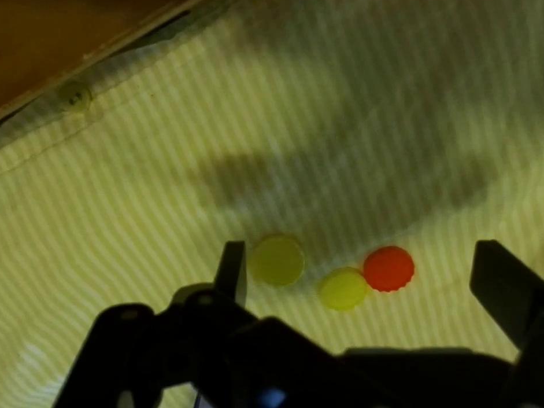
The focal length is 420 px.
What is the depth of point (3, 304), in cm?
27.7
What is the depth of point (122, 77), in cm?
22.4
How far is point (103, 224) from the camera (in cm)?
25.3
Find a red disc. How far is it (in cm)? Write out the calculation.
Pixel: (389, 268)
Endpoints: (366, 281), (411, 256)
Span in the image = sqrt((411 - 366)**2 + (281 - 256)**2) = 51 px
Real span ~ 3.2 cm
Distance = focal length * real span / span in the image = 420 * 3.2 / 51 = 26.4 cm
